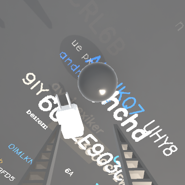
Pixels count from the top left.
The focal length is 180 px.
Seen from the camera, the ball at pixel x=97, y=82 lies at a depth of 17.7 centimetres.
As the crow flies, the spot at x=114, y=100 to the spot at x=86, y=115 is 4.2 centimetres.
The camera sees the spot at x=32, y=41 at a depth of 20.3 centimetres.
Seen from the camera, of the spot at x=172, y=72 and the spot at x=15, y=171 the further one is the spot at x=15, y=171.
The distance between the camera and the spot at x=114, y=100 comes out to 23.1 centimetres.
